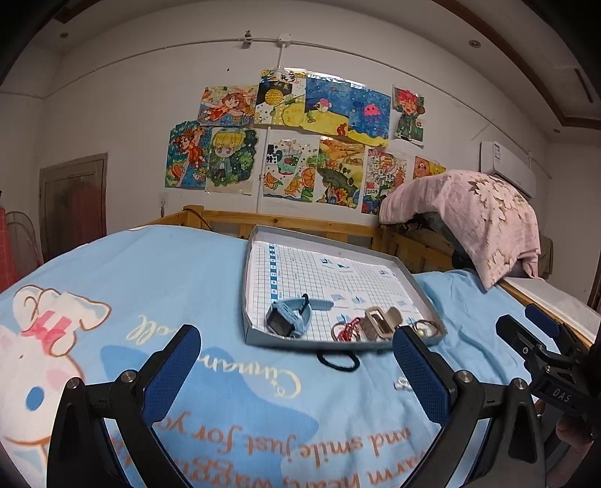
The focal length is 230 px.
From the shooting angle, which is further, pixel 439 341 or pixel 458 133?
pixel 458 133

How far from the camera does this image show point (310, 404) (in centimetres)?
21.3

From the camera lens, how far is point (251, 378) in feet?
0.720

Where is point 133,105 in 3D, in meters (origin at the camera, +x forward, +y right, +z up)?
(0.878, -0.977, 0.934)

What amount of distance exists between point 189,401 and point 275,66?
1417mm

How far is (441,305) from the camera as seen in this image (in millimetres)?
427

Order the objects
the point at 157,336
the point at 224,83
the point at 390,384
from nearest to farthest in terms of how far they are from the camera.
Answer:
the point at 157,336 → the point at 390,384 → the point at 224,83

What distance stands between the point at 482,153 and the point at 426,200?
3.608ft

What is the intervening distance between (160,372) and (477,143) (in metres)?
1.971

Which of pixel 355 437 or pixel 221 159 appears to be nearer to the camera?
pixel 355 437

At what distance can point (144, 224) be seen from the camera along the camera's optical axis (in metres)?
1.130

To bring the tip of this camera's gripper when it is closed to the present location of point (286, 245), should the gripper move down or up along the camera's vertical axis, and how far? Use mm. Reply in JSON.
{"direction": "up", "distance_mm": 67}

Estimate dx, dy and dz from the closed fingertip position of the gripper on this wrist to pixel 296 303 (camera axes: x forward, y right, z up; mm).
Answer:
(193, 0, -24)

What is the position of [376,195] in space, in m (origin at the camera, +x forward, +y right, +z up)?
(1.219, 0.453, 0.378)

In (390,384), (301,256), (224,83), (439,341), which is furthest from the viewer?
(224,83)

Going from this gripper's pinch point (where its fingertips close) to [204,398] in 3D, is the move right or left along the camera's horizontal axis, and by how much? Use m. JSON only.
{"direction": "left", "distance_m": 0.084}

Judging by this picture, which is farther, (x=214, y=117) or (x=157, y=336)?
(x=214, y=117)

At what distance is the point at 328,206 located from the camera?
1.216 meters

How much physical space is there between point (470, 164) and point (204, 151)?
5.670 feet

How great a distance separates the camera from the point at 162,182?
3.510 ft

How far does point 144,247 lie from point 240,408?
302 millimetres

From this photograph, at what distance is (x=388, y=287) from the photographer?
1.492 feet

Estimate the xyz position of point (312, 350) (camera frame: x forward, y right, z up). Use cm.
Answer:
(28.8, 2.0, -11.6)

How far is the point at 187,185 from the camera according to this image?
3.598 ft

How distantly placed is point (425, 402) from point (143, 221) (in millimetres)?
1447

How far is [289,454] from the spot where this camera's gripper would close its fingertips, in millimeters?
134

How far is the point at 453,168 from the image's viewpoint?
1202 millimetres
